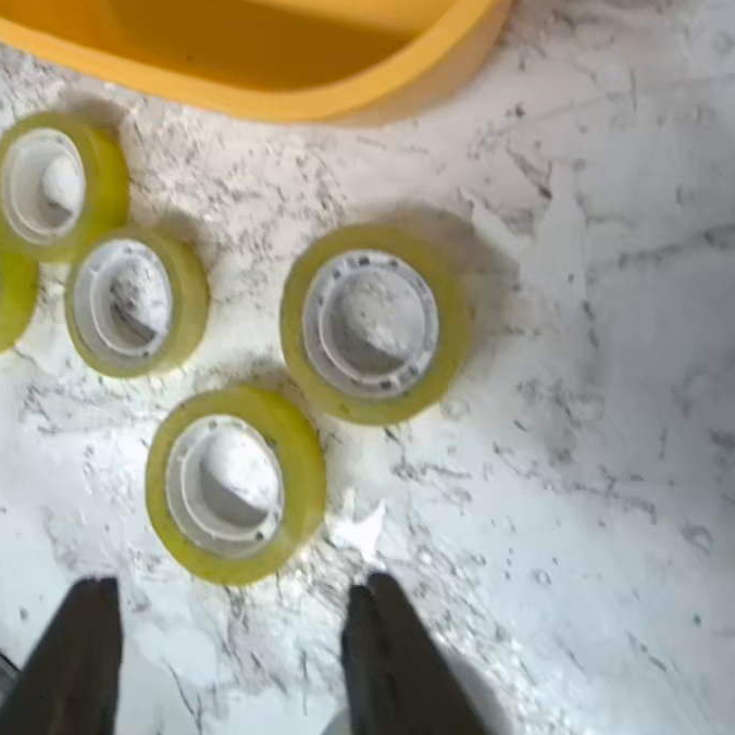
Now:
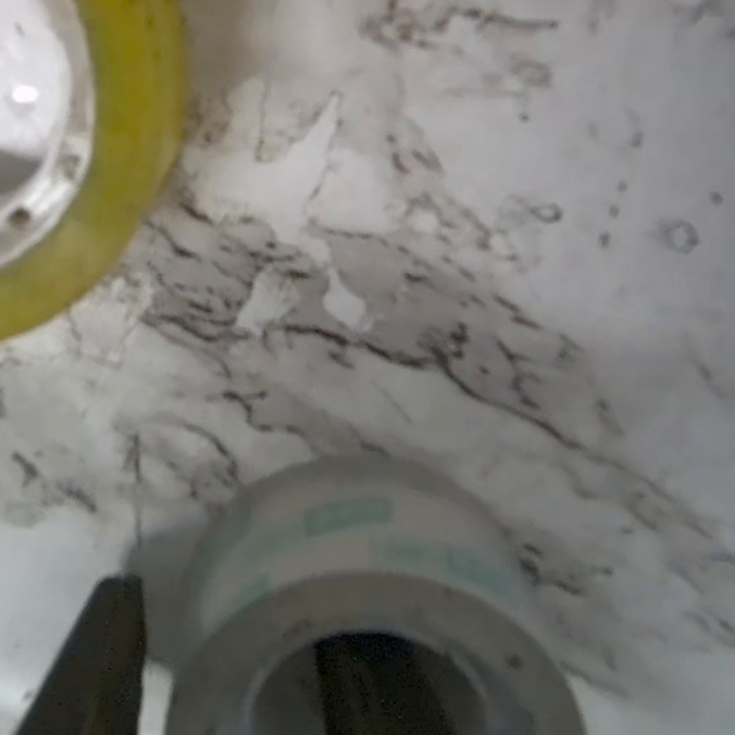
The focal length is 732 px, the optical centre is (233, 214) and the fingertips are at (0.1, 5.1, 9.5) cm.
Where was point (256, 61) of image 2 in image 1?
[352, 480]
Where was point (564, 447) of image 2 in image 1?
[506, 689]
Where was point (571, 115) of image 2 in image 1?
[482, 515]
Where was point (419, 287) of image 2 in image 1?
[427, 590]
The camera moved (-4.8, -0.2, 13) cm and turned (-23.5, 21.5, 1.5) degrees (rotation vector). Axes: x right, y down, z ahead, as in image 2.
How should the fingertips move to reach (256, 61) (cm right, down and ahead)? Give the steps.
Same point in image 1: (352, 480)
Lens distortion: small
Corrected for the turn = (352, 480) rotated by (23.5, -21.5, -1.5) degrees = (74, 167)
Parallax in x = 74 - 256 = -182 px
Pixels from centre = 74 - 233 = -159 px
Depth = (focal length * move right - pixels from centre * move ahead) / parallax = (732 * (-4.8) - (-159) * 13) / (-182) = (-3513.6 - (-2067)) / (-182) = -1446.6 / (-182) = 7.9 cm
Right of the camera ≈ 0.2 cm
Down from the camera ≈ -1.5 cm
From the fingertips = (right, down, depth) - fingertips = (0.2, -1.5, 7.9) - (0.1, 5.1, 9.5) = (0.1, -6.6, -1.6) cm
Between the fingers? no
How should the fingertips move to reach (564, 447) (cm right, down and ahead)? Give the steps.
Same point in image 1: (506, 689)
Lens distortion: small
Corrected for the turn = (506, 689) rotated by (23.5, -21.5, -1.5) degrees = (205, 317)
Parallax in x = 205 - 564 = -359 px
Pixels from centre = 205 - 233 = -28 px
Depth = (focal length * move right - pixels from centre * move ahead) / parallax = (732 * (-4.8) - (-28) * 13) / (-359) = (-3513.6 - (-364)) / (-359) = -3149.6 / (-359) = 8.8 cm
Right of the camera ≈ 4.0 cm
Down from the camera ≈ 2.6 cm
From the fingertips = (right, down, depth) - fingertips = (4.0, 2.6, 8.8) - (0.1, 5.1, 9.5) = (3.9, -2.5, -0.7) cm
Between the fingers? no
